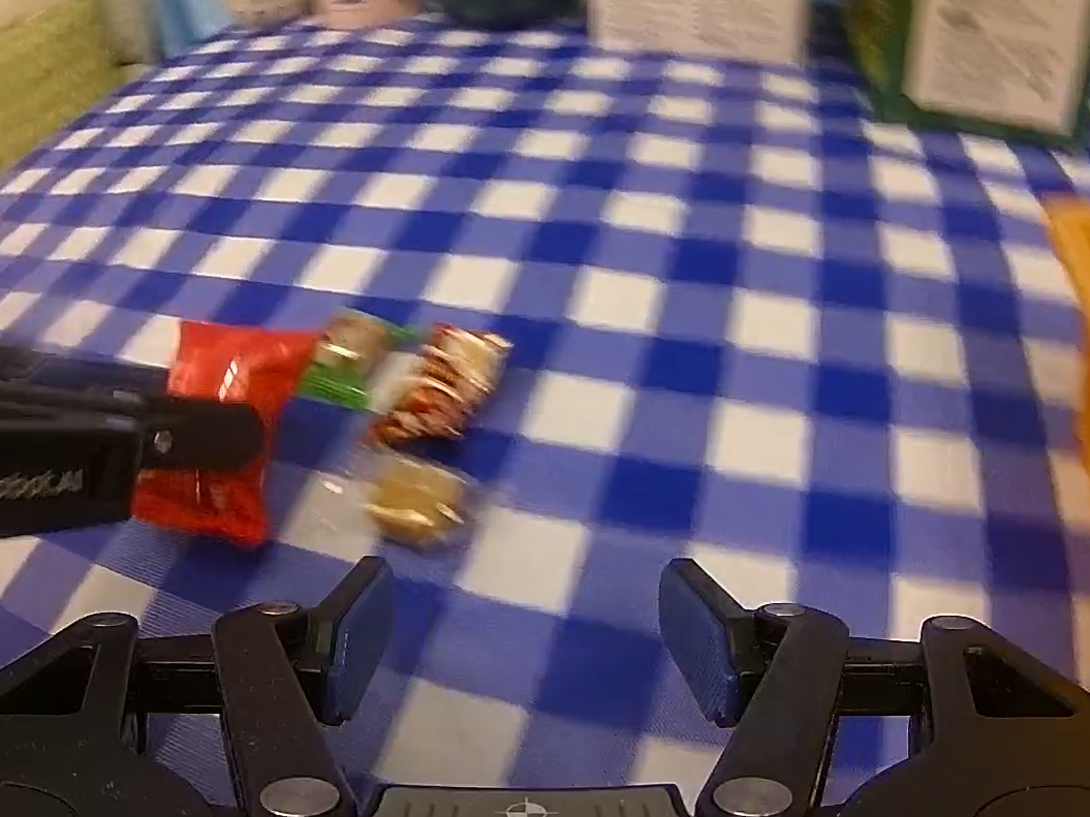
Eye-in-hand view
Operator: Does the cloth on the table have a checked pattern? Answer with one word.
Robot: Yes
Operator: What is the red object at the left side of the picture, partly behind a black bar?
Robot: It is a shiny red wrapped packet.
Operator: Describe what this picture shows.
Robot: A black gripper is held over a table with a blue and white checked cloth, with a few small wrapped items on the left and some printed panels at the back.
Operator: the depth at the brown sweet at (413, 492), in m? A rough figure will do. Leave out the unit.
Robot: 0.21
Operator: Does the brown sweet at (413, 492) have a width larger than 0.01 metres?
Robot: Yes
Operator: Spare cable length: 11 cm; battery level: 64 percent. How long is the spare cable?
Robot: 11 cm
